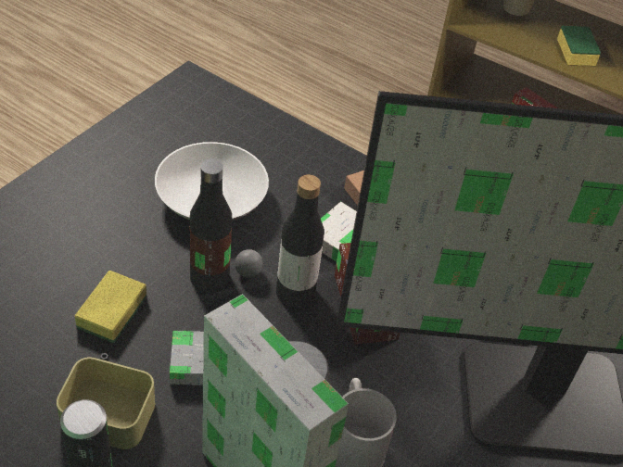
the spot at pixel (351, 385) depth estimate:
1.23 m
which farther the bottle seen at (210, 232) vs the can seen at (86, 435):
The bottle
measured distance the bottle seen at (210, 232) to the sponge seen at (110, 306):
0.18 m
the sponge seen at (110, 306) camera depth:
1.31 m
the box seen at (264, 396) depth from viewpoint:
0.96 m
